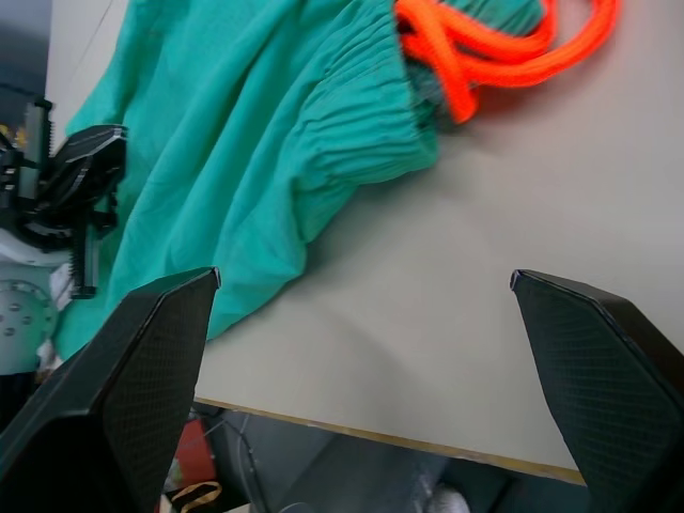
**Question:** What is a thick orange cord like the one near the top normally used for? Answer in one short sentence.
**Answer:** It is normally used for tying things or pulling something closed.

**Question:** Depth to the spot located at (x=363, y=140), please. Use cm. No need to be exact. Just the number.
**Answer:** 12

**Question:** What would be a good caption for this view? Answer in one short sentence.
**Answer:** Gathered green fabric lies across a pale tabletop.

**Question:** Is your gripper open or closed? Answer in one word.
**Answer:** Open

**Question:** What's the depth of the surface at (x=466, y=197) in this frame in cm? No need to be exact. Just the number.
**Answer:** 12

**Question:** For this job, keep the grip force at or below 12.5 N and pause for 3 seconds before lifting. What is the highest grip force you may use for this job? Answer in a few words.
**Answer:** 12.5 N

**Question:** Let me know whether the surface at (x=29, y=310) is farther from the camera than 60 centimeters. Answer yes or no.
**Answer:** no

